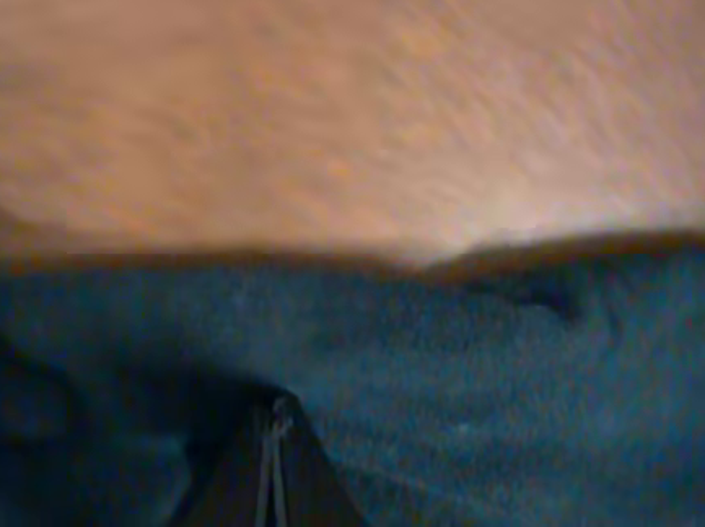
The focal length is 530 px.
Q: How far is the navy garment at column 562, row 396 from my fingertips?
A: 59 millimetres
